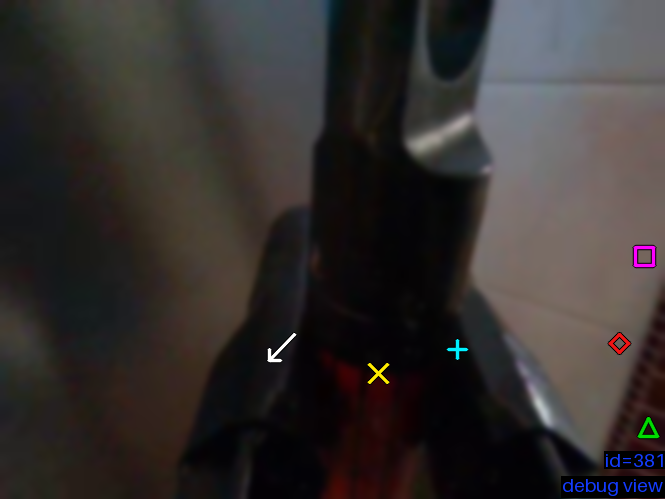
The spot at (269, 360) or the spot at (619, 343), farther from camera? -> the spot at (619, 343)
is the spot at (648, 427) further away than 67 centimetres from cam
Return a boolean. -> false
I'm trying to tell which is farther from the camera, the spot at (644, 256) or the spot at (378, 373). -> the spot at (644, 256)
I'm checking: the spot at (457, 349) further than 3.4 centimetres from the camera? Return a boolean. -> true
